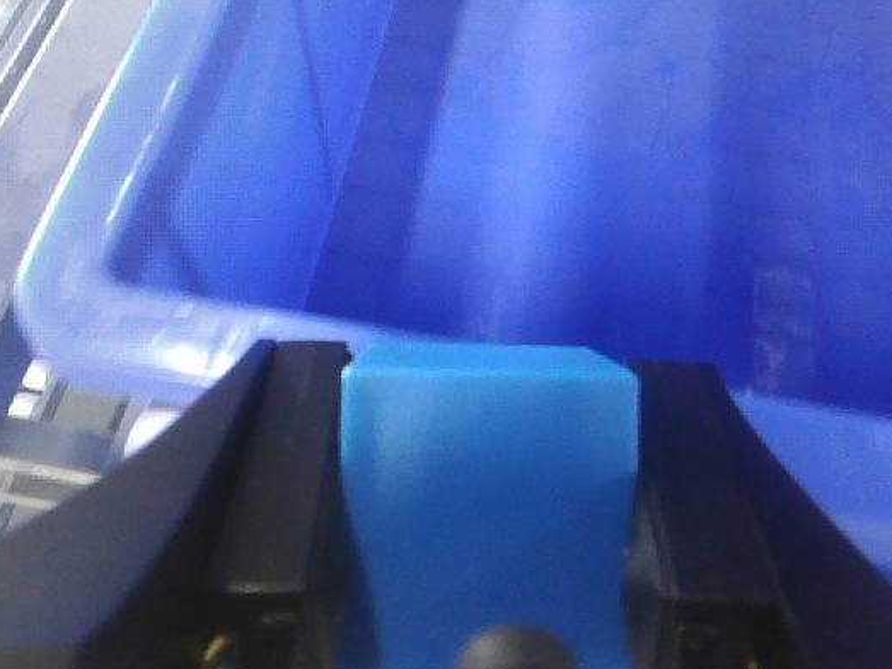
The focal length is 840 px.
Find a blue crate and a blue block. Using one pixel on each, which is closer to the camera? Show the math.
Blue crate: pixel (630, 108), depth: about 42.1 cm
Blue block: pixel (490, 456), depth: about 9.3 cm
Compare the depths: 9.3 < 42.1
Closer: blue block
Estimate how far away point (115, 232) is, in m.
0.178
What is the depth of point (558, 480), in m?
0.093
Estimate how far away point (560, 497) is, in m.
0.093
